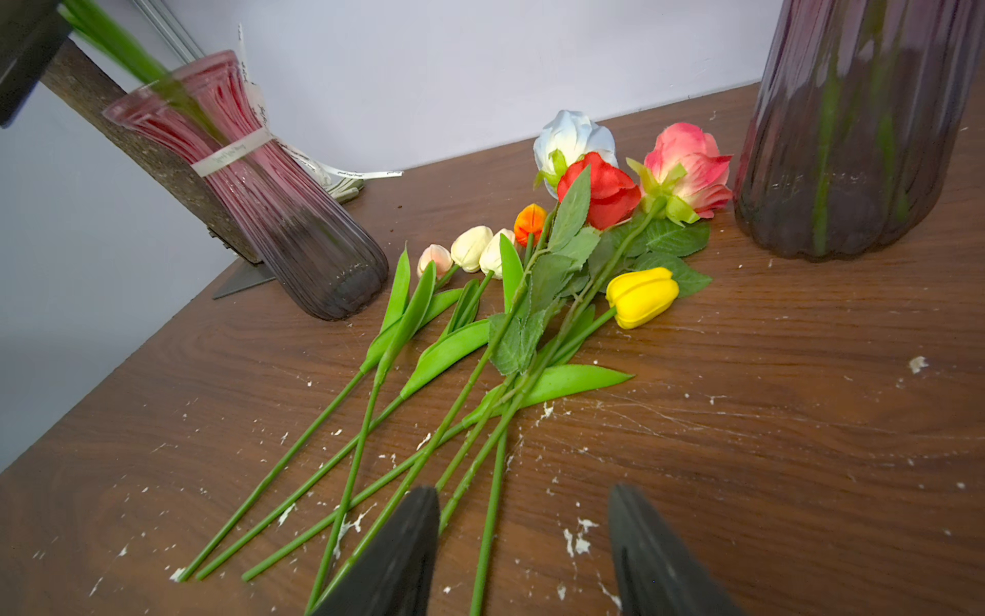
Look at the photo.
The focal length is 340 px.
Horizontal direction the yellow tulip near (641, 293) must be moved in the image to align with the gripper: left.
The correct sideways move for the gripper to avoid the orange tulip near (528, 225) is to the left.
